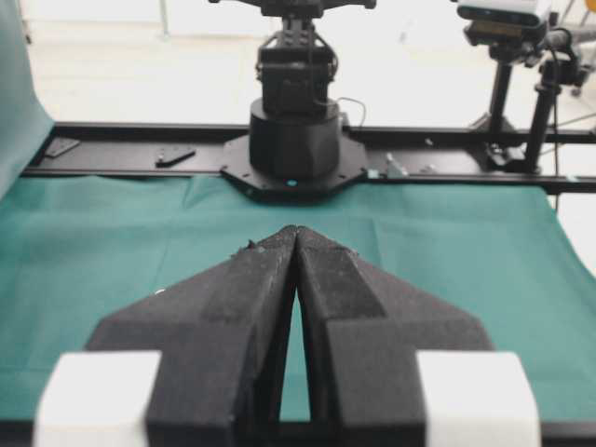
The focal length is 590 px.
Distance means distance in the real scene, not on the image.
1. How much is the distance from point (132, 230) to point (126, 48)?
9.6 feet.
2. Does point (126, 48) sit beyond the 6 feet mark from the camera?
Yes.
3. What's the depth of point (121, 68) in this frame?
10.1 feet.
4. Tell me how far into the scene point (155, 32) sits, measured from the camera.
11.6 feet.
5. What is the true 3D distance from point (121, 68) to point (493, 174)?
8.8 feet.
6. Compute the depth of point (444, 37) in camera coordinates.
11.5 feet.
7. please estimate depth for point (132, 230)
2.1 feet.
